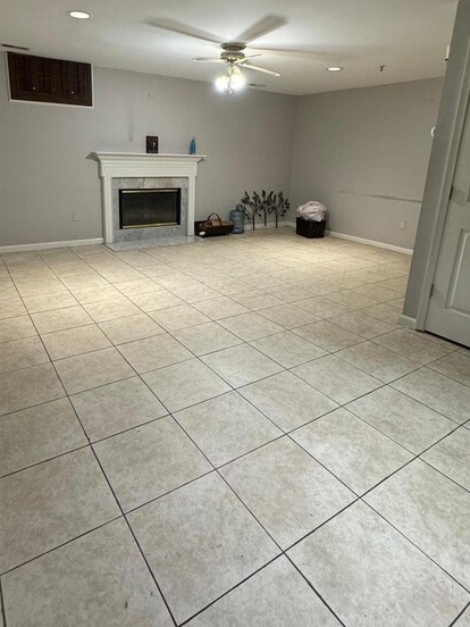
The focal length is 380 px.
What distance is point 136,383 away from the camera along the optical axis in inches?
93.7

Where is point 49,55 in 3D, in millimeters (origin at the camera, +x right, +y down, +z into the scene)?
(-2214, -3082, 3962)

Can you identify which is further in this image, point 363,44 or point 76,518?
point 363,44

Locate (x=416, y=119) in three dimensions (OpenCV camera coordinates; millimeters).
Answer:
(2501, -2725, 5183)

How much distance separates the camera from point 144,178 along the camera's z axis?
5.34 metres

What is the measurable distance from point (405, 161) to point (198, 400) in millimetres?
4949

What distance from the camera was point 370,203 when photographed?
19.8 feet

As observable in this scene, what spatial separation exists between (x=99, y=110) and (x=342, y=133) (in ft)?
12.6

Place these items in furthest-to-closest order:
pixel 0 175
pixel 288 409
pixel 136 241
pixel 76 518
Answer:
pixel 136 241
pixel 0 175
pixel 288 409
pixel 76 518

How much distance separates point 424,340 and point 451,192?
3.74 feet

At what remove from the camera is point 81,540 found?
1505mm

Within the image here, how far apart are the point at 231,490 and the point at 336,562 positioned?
1.48 ft

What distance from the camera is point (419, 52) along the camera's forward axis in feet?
12.1

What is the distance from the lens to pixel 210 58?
3794 mm

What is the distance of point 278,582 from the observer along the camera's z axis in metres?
1.46

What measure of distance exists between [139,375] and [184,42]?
318 centimetres

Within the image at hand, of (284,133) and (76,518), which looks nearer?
(76,518)

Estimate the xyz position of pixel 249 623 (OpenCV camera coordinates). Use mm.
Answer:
(31, 912, 1340)

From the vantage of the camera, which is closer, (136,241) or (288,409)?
(288,409)

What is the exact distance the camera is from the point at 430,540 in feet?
5.45

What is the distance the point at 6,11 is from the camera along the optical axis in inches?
103

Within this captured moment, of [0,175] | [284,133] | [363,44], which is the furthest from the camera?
[284,133]

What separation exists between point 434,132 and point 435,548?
2.57 metres
